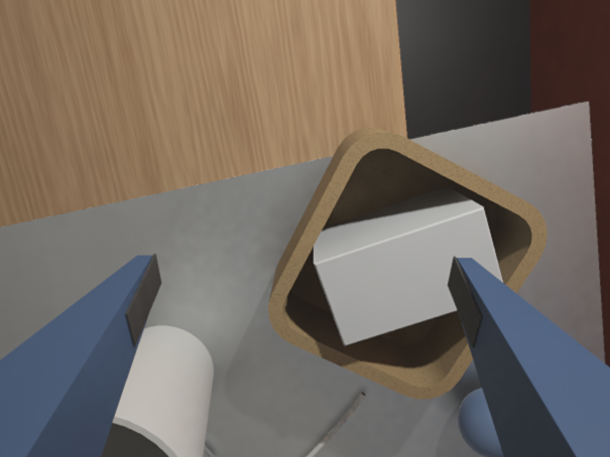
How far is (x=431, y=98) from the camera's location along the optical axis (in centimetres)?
86.8

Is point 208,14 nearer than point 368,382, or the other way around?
point 208,14

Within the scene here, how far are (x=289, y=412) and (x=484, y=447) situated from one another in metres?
0.117

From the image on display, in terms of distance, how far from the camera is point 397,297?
0.218 metres

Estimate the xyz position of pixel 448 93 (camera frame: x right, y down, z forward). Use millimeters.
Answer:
(261, -247, 866)

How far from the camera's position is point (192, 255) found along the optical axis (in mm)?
277

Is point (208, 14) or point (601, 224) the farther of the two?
point (601, 224)

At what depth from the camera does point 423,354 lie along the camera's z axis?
0.272 meters

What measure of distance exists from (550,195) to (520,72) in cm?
69.2

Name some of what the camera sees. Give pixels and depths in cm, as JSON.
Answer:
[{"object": "ball", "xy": [478, 426], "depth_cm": 26.6}, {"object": "block", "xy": [399, 262], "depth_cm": 21.3}, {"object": "cup", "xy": [161, 408], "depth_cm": 20.7}, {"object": "tray", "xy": [370, 189], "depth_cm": 26.4}]

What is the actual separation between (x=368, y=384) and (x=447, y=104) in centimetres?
69.6

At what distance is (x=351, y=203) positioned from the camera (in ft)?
0.871

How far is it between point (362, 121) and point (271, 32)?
0.217ft

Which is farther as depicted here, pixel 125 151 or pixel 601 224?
pixel 601 224

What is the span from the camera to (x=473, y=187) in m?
0.218

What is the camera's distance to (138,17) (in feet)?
0.811

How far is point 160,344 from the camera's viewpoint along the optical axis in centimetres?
26.0

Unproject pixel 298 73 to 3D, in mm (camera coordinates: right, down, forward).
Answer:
(-3, -82, 253)
